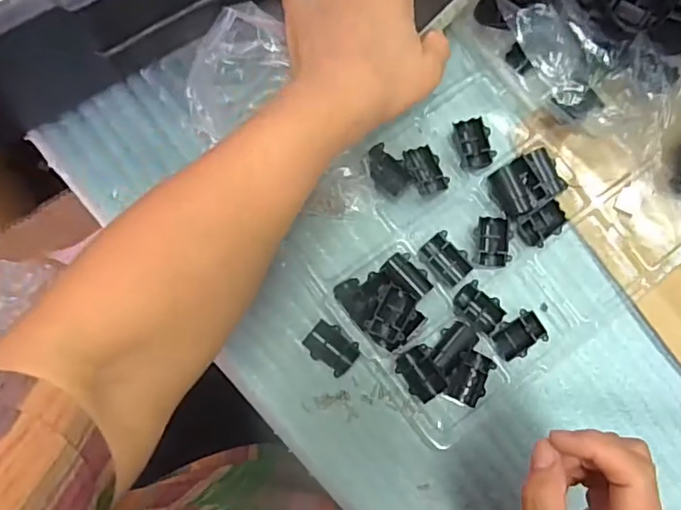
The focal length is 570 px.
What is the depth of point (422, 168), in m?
0.419
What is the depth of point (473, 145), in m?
0.426
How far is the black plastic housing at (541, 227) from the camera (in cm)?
43.1
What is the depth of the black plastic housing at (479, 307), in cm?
41.3
